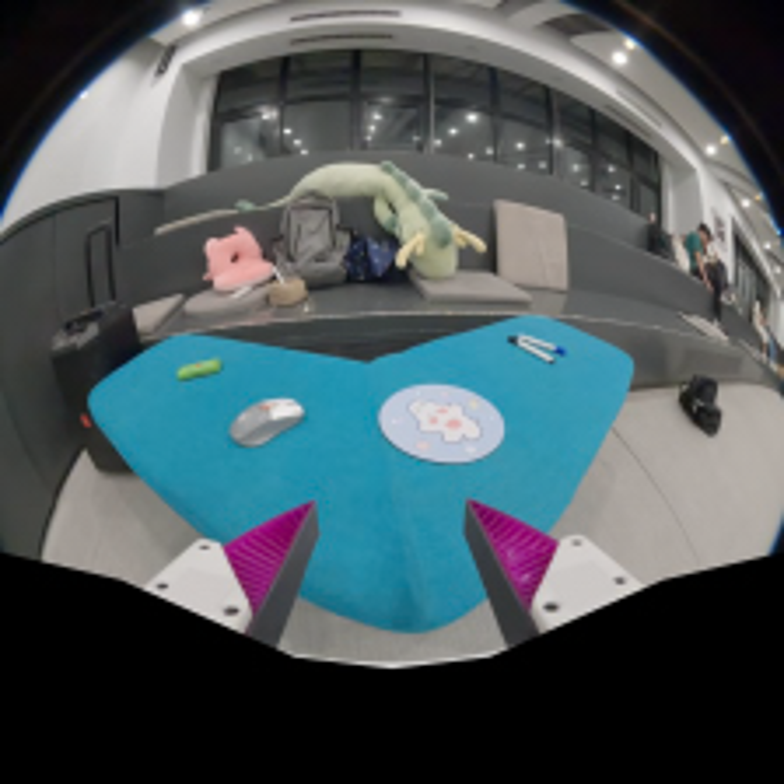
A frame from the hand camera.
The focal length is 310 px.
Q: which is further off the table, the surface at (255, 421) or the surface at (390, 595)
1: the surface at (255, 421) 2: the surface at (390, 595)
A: 1
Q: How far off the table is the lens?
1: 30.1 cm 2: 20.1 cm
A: 1
